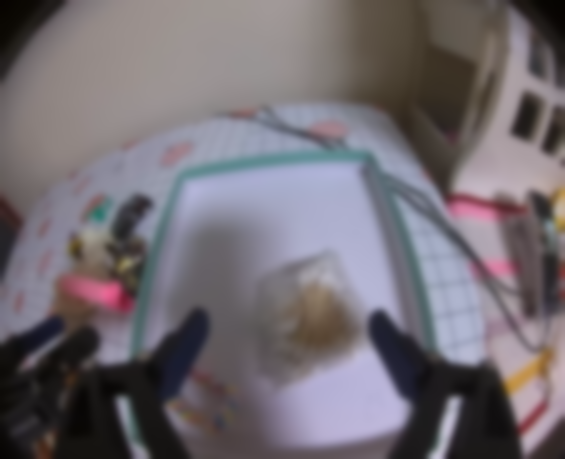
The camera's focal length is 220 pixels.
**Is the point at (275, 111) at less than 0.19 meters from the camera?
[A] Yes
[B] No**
B

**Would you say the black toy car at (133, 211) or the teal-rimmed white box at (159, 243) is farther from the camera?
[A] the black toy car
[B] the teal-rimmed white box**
A

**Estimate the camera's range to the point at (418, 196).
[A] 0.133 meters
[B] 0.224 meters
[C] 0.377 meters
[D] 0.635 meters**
B

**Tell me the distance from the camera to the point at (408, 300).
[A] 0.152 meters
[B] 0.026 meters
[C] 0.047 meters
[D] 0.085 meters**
A

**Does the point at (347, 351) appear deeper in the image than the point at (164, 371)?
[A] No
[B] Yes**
B

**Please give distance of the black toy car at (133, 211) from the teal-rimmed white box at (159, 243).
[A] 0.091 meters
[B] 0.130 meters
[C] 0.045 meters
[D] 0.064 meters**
A

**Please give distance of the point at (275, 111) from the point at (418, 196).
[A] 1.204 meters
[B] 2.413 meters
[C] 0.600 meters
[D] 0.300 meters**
D

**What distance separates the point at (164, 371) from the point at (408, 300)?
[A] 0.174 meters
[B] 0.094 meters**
A

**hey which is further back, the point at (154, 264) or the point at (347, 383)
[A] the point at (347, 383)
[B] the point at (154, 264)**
B

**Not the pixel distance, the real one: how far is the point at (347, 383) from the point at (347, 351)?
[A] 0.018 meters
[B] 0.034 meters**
B

